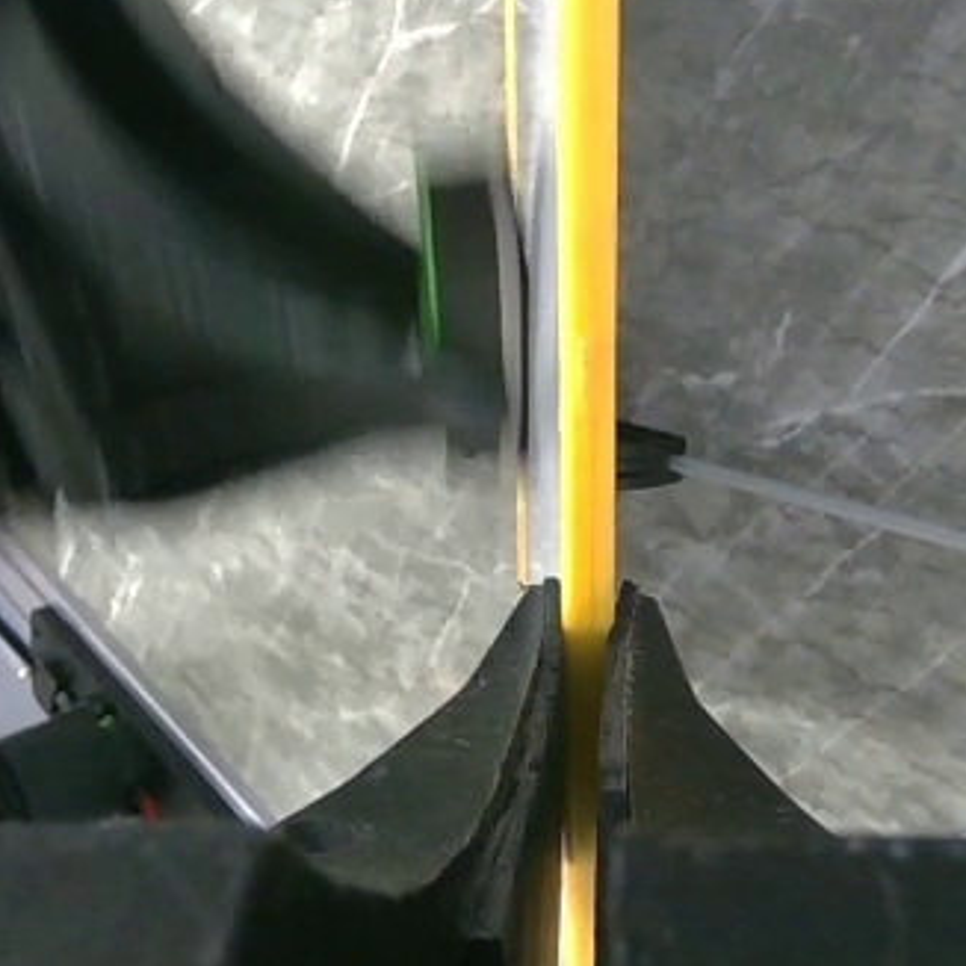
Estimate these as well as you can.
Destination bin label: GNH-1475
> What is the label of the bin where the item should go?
GNH-1475
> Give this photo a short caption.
Gripper holding a flat object upright
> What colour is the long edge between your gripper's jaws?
Yellow-orange
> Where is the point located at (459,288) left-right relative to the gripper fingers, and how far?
The left-right offset of the point located at (459,288) with respect to the end effector is 1.2 inches left.
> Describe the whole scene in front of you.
Your black gripper jaws are closed around a thin, flat object with a bright yellow-orange edge, held over a grey marble-patterned surface. A blurry dark mechanical part, which looks like another gripper, is up against its left side. A metal rail with dark parts attached is at the lower left, and a thin pale strip or cable runs off to the right.
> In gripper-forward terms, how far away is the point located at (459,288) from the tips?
Moving straight along its axis, the tool tip reaches the level of the point located at (459,288) after 3.7 inches.
